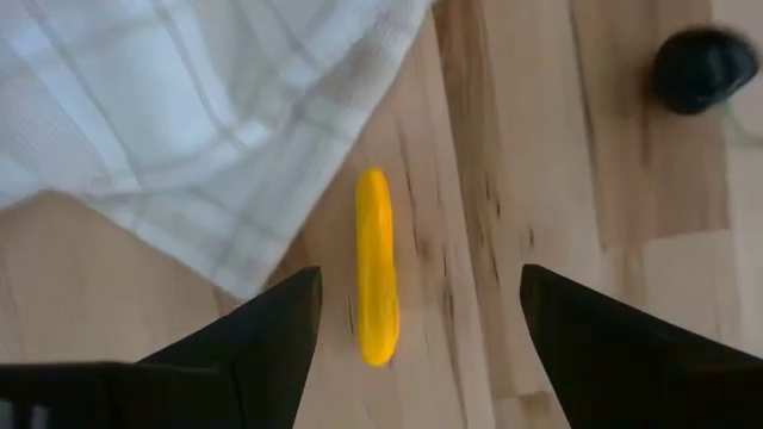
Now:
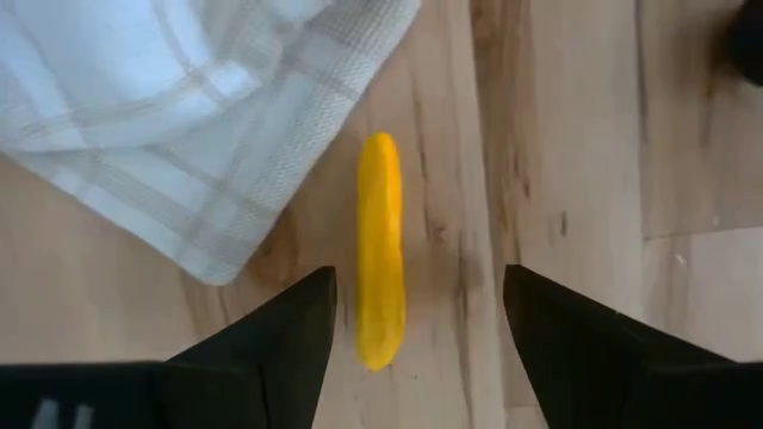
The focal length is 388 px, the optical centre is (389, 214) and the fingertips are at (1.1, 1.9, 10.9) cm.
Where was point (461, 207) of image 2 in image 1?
[444, 227]
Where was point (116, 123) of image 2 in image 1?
[164, 172]
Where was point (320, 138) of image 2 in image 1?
[324, 175]
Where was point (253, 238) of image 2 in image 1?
[272, 259]
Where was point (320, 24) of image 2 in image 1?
[320, 87]
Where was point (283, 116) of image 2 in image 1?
[293, 159]
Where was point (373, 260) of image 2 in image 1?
[370, 271]
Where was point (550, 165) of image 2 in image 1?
[516, 189]
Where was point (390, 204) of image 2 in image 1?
[382, 224]
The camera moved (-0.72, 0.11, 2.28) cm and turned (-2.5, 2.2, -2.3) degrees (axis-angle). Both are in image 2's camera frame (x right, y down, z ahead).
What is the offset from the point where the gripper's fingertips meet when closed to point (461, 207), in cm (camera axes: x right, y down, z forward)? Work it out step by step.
Same point in image 1: (444, 227)
Lens distortion: small
Corrected for the turn = (444, 227) rotated by (2.5, -2.2, 2.3) degrees = (429, 212)
Parallax in x = 429 - 461 = -32 px
Pixels from centre = 429 - 389 = 40 px
Depth = (focal length × move right - pixels from centre × move ahead) / parallax = (388 × (-0.72) - 40 × 2.28) / (-32) = (-279.36 - 91.2) / (-32) = -370.56 / (-32) = 11.6 cm
Right of the camera = (x - centre x) × depth / focal length = (461 - 389) × 11.6 / 388 = 2.2 cm
Down from the camera = (y - centre y) × depth / focal length = (207 - 214) × 11.6 / 388 = -0.2 cm
From the fingertips = (right, down, depth) - fingertips = (2.2, -0.2, 11.6) - (1.1, 1.9, 10.9) = (1.1, -2.1, 0.7) cm
If I closed now, would that point be between the fingertips? maybe
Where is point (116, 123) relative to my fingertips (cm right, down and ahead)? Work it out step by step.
Same point in image 1: (164, 172)
Lens distortion: small
Corrected for the turn = (164, 172) rotated by (2.5, -2.2, 2.3) degrees = (144, 144)
Parallax in x = 144 - 116 = 28 px
Pixels from centre = 144 - 389 = -245 px
Depth = (focal length × move right - pixels from centre × move ahead) / parallax = (388 × (-0.72) - (-245) × 2.28) / 28 = (-279.36 - (-558.6)) / 28 = 279.24 / 28 = 10.0 cm
Right of the camera = (x - centre x) × depth / focal length = (116 - 389) × 10.0 / 388 = -7.0 cm
Down from the camera = (y - centre y) × depth / focal length = (123 - 214) × 10.0 / 388 = -2.3 cm
From the fingertips = (right, down, depth) - fingertips = (-7.0, -2.3, 10.0) - (1.1, 1.9, 10.9) = (-8.1, -4.2, -0.9) cm
If I closed now, would that point be between the fingertips? no
